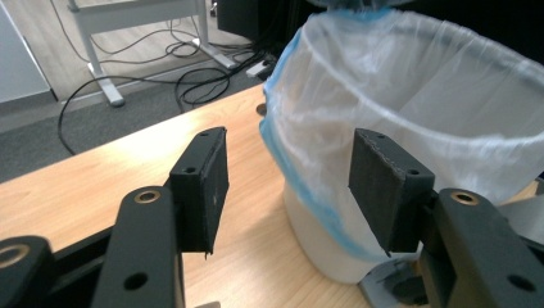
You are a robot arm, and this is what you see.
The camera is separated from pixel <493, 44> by 10.2 inches.
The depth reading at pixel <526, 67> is 9.3 inches.
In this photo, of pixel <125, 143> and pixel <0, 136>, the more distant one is pixel <0, 136>.
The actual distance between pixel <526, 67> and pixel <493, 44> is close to 1.5 inches.
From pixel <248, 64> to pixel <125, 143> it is 64.1 inches.
